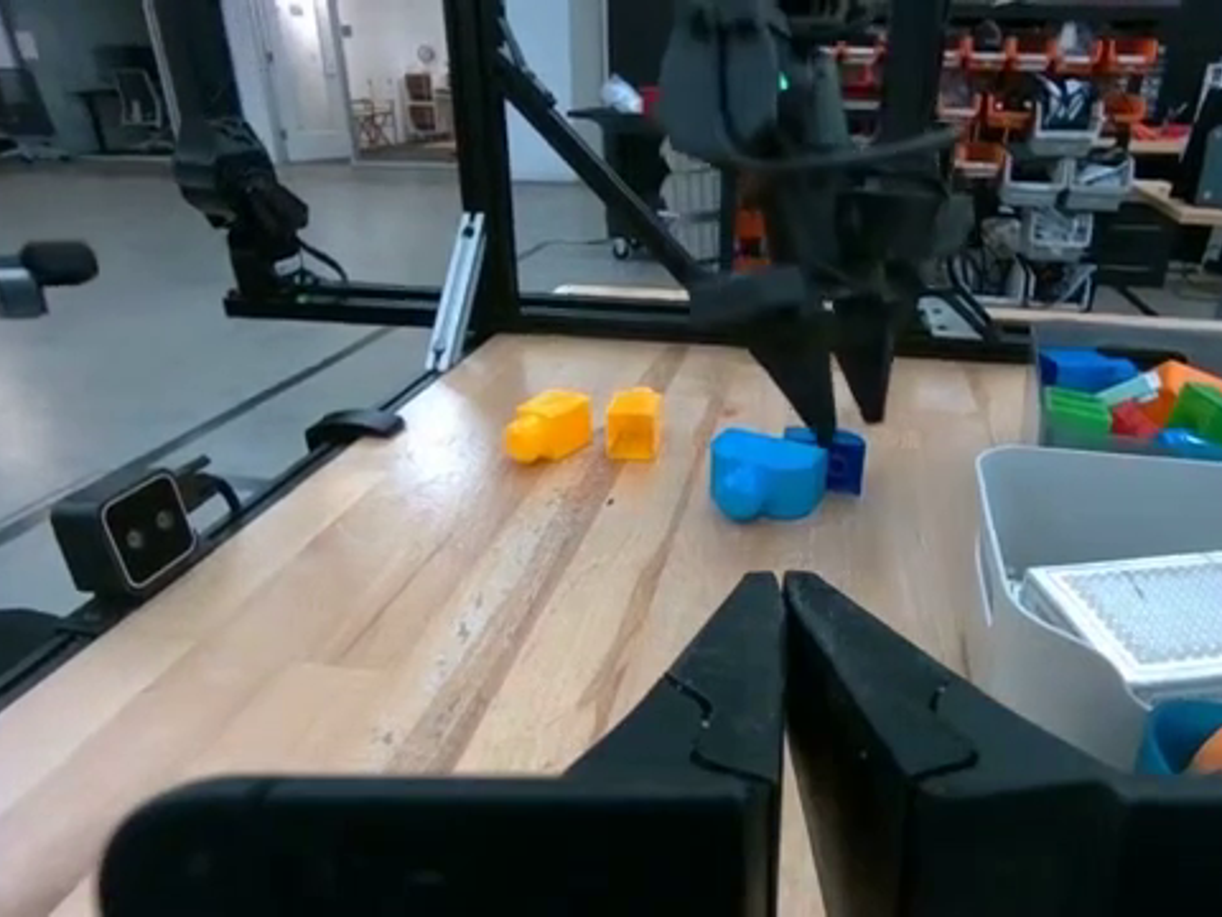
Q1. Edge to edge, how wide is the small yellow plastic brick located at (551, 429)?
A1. About 0.056 m

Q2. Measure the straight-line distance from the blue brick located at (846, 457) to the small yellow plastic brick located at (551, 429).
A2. About 0.183 m

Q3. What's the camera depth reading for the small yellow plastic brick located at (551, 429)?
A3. About 0.521 m

